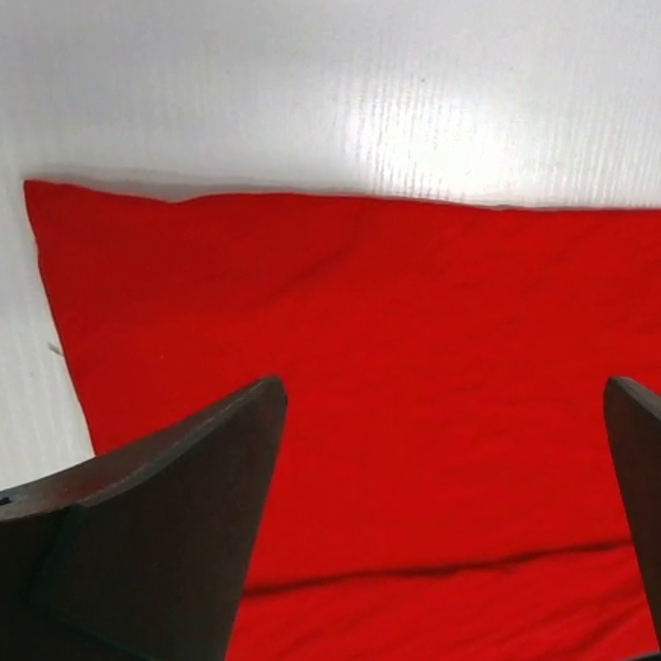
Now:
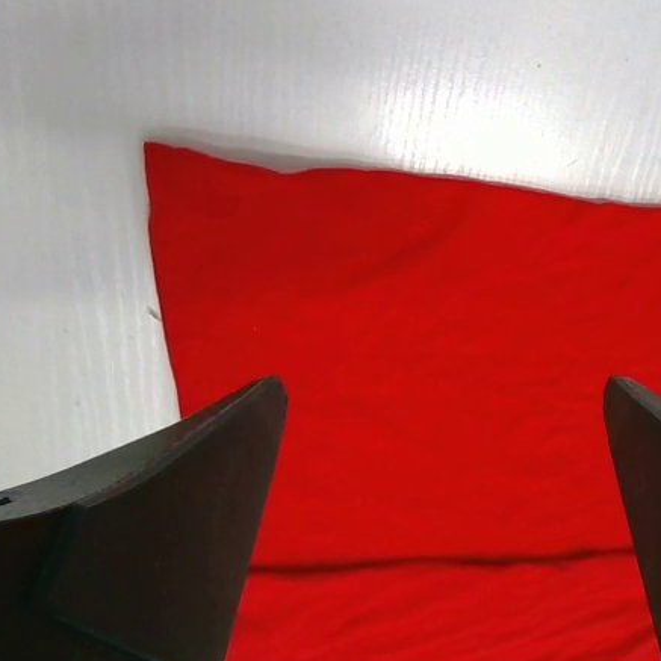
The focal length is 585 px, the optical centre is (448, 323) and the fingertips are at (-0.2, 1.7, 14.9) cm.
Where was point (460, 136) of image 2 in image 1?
[350, 154]
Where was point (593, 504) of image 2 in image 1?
[534, 506]
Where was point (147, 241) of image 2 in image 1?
[39, 278]
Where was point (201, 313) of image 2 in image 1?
[104, 346]
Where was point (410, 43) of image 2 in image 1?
[288, 67]
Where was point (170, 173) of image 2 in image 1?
[54, 209]
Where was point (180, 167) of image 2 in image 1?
[64, 203]
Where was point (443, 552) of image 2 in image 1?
[384, 565]
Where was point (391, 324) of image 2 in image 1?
[301, 342]
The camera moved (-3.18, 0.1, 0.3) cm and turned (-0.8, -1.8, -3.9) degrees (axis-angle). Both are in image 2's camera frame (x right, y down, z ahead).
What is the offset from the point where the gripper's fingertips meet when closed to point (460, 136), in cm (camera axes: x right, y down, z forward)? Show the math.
In image 1: (350, 154)
Lens distortion: small
Without the rotation = (350, 154) rotated by (0.8, 1.8, 3.9) degrees = (380, 140)
Disparity in x = 380 - 460 = -80 px
Pixels from centre = 380 - 448 = -68 px
Depth = (focal length * move right - pixels from centre * move ahead) / disparity = (585 * (-3.18) - (-68) * 0.3) / (-80) = (-1860.3 - (-20.4)) / (-80) = -1839.9 / (-80) = 23.0 cm
Right of the camera = (x - centre x) * depth / focal length = (460 - 448) * 23.0 / 585 = 0.5 cm
Down from the camera = (y - centre y) * depth / focal length = (136 - 323) * 23.0 / 585 = -7.4 cm
From the fingertips = (right, down, depth) - fingertips = (0.5, -7.4, 23.0) - (-0.2, 1.7, 14.9) = (0.7, -9.1, 8.1) cm
If I closed now, would that point be between the fingertips? no
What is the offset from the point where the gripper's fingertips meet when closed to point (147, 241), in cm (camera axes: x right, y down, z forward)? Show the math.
In image 1: (39, 278)
Lens distortion: small
Without the rotation = (39, 278) rotated by (0.8, 1.8, 3.9) degrees = (69, 244)
Disparity in x = 69 - 147 = -78 px
Pixels from centre = 69 - 448 = -379 px
Depth = (focal length * move right - pixels from centre * move ahead) / disparity = (585 * (-3.18) - (-379) * 0.3) / (-78) = (-1860.3 - (-113.7)) / (-78) = -1746.6 / (-78) = 22.4 cm
Right of the camera ≈ -11.7 cm
Down from the camera ≈ -3.2 cm
From the fingertips = (right, down, depth) - fingertips = (-11.7, -3.2, 22.4) - (-0.2, 1.7, 14.9) = (-11.5, -4.9, 7.5) cm
If I closed now, would that point be between the fingertips? no
